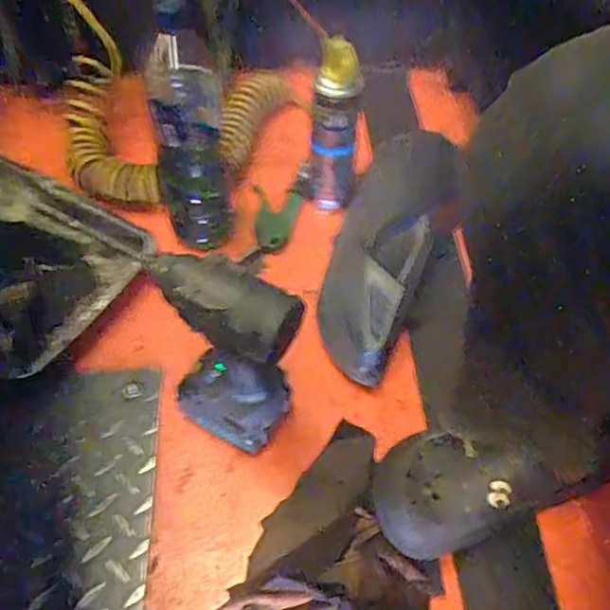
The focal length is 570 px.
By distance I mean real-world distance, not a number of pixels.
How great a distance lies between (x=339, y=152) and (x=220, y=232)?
198 millimetres

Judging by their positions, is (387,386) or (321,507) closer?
(321,507)

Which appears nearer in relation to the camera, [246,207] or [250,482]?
[250,482]

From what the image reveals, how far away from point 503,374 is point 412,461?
127 mm

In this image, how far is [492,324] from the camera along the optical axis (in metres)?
0.530

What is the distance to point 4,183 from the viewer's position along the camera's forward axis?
76.8cm

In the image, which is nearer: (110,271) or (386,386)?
(386,386)

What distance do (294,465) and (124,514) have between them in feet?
0.590

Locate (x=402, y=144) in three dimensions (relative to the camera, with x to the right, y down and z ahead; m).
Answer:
(0.147, -0.243, 0.858)

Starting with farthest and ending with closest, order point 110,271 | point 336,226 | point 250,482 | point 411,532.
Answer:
point 336,226 → point 110,271 → point 250,482 → point 411,532

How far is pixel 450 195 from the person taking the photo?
0.702 m

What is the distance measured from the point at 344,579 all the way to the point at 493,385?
227mm

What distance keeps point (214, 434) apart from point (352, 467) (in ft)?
0.501

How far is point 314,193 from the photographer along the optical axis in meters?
0.818

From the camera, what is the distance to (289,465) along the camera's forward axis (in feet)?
2.005

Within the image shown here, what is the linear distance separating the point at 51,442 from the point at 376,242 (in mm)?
436

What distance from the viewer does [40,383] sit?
632 mm

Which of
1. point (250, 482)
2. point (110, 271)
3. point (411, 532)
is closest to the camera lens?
point (411, 532)

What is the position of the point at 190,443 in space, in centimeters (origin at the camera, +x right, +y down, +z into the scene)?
(-12.6, 15.3, 62.4)

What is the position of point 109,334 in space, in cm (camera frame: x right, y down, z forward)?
(-23.3, 3.6, 67.7)

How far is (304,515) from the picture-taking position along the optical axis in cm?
56.7

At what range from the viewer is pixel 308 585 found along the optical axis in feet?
1.707

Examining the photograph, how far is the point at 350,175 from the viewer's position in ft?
2.679
